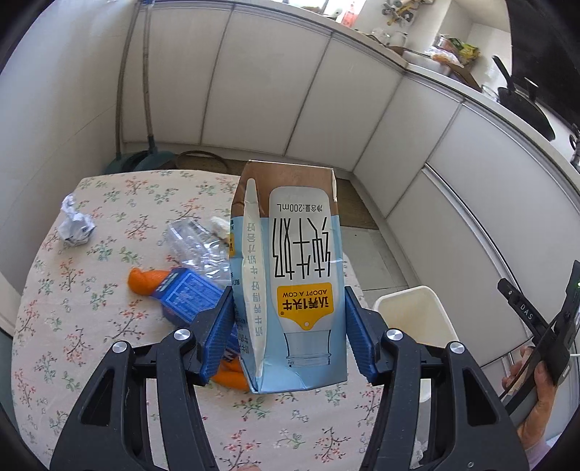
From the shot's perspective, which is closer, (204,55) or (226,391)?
(226,391)

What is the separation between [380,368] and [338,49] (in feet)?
3.32

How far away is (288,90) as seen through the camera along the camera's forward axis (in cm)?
77.7

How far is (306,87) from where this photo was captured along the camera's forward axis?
2.549 feet

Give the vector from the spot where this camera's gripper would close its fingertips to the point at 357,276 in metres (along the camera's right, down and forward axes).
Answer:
(0.244, 0.107, 0.641)

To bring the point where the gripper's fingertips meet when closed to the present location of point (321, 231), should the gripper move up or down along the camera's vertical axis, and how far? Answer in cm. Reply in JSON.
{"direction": "up", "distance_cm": 3.7}

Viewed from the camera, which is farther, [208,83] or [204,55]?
[208,83]

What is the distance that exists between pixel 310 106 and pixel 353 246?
2.051ft

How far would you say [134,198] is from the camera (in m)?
0.34

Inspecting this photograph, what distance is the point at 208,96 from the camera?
2.372ft

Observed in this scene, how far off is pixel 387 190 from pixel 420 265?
37.0 cm

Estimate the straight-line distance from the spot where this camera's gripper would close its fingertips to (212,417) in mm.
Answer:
199

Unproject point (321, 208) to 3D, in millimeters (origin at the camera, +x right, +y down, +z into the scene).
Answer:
(15, -13, 104)

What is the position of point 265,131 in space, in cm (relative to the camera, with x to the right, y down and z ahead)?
(-10.8, -46.6, 90.9)

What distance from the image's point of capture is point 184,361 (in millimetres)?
62

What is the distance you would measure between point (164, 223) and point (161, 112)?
696 mm

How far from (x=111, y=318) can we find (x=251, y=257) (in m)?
0.26

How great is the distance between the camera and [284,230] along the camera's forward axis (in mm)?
100

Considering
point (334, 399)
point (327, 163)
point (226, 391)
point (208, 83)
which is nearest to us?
point (226, 391)

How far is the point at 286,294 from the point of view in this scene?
0.315 ft

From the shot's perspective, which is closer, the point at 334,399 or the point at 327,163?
the point at 334,399

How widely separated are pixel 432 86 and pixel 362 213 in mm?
705

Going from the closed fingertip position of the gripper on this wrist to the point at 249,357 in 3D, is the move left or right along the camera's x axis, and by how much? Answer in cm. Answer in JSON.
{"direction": "left", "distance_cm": 1.8}

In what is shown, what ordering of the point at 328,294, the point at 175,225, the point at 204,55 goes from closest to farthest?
the point at 328,294, the point at 175,225, the point at 204,55

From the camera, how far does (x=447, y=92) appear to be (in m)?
0.55

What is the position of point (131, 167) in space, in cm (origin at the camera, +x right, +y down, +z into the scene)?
(-58.5, -25.4, 64.3)

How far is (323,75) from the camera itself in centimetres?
74.4
